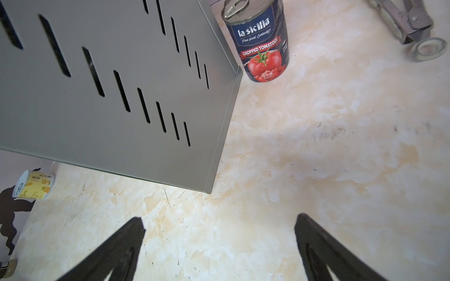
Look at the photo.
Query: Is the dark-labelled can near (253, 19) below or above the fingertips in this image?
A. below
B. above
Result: B
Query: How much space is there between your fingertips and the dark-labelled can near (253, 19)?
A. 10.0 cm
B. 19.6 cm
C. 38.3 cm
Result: B
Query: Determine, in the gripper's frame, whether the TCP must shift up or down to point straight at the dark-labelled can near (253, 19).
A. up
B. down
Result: A
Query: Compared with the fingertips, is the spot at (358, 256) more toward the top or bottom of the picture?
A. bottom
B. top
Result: A
